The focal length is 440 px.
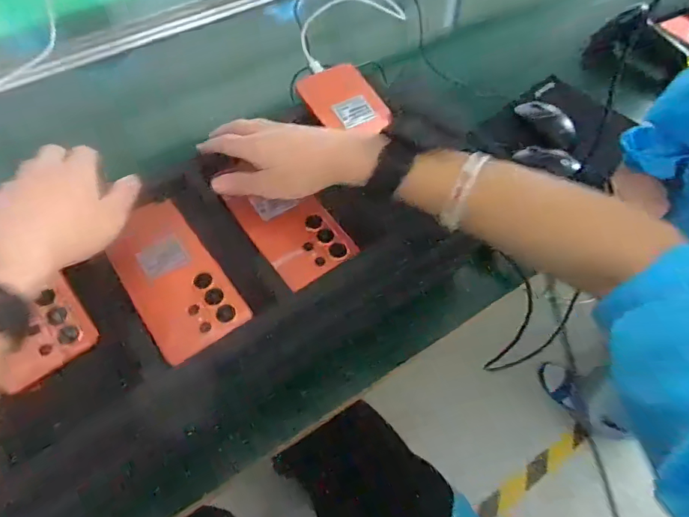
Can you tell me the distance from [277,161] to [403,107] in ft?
1.75

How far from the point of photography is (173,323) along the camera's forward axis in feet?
1.19

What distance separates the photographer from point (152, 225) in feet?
1.36

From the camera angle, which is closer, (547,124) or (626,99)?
(547,124)

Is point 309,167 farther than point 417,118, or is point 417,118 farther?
point 417,118

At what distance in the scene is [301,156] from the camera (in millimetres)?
380

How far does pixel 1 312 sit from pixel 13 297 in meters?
0.01

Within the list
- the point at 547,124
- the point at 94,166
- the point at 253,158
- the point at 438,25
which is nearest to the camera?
the point at 94,166

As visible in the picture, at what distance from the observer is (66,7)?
126.1 cm

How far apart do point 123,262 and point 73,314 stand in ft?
0.20

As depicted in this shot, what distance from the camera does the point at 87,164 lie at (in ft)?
1.12

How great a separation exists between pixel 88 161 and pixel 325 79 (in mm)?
262

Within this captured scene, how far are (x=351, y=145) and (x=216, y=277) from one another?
16.4 cm

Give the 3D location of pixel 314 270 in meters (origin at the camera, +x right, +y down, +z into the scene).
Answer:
(-0.029, 0.010, 0.401)

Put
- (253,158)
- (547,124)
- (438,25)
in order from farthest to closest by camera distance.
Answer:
(438,25)
(547,124)
(253,158)

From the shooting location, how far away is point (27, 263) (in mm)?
259

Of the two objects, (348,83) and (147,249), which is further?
(348,83)

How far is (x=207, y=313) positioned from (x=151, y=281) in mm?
61

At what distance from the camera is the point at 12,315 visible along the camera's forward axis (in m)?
0.23

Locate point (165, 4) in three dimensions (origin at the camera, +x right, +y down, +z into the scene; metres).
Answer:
(-0.567, -0.804, 1.369)

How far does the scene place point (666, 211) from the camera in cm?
66.0

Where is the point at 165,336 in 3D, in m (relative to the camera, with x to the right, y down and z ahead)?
(-0.147, 0.063, 0.354)

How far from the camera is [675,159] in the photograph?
1.917 ft
